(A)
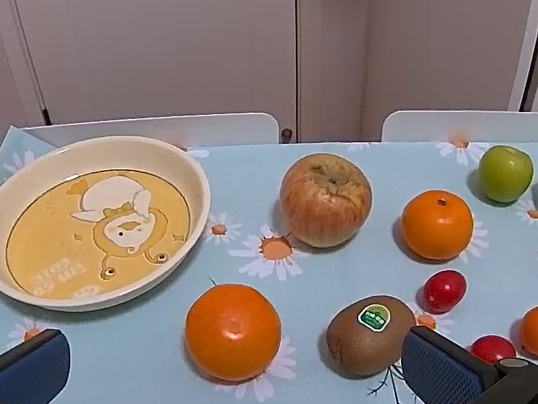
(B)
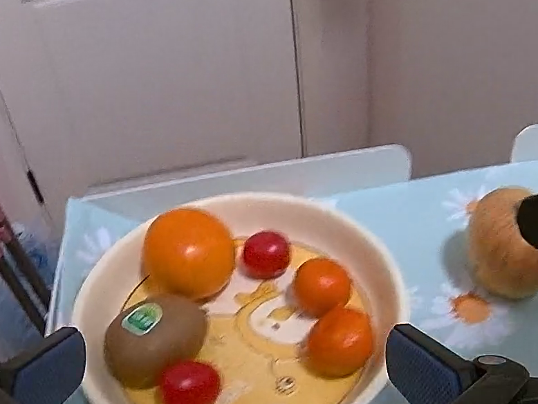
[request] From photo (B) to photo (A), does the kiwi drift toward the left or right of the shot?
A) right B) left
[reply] A
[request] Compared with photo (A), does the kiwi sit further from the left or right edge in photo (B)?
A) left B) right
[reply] B
